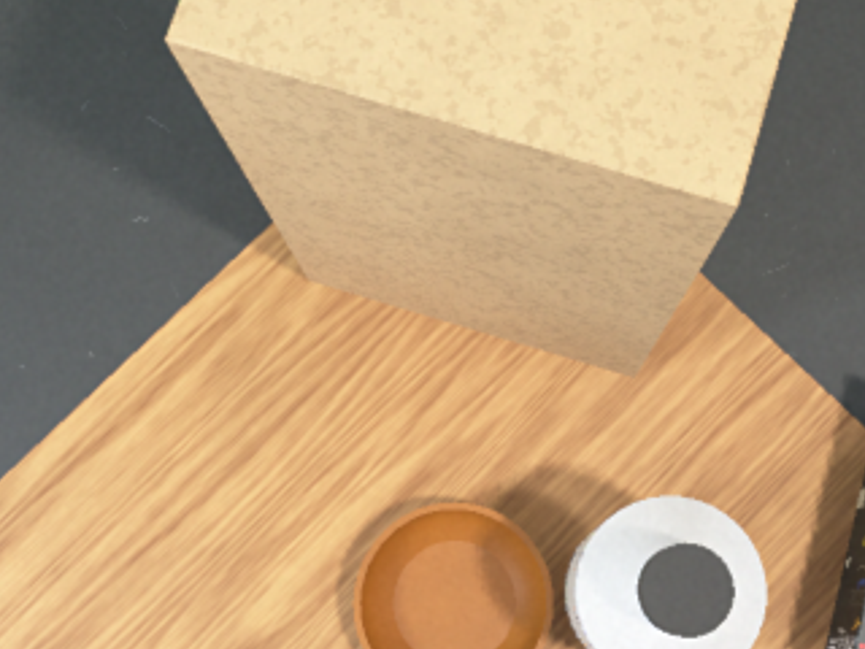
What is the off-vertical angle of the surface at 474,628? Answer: 90°
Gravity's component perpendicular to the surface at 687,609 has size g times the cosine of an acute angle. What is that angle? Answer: 0°
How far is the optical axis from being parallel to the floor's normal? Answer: 12°
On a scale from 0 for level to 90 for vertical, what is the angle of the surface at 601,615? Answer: 54°
